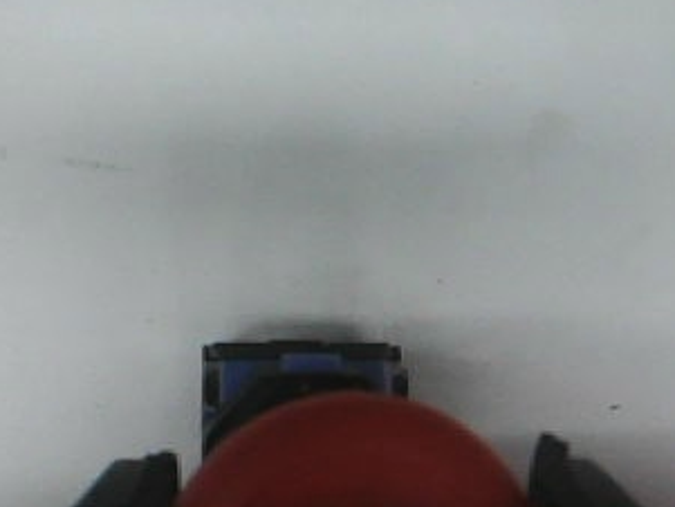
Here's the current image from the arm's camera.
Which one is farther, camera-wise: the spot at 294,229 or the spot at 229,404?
the spot at 294,229
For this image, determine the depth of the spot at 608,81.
approximately 205 millimeters
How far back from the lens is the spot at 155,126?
approximately 195 millimeters
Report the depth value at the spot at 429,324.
approximately 200 millimeters
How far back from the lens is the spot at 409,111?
approximately 200 millimeters
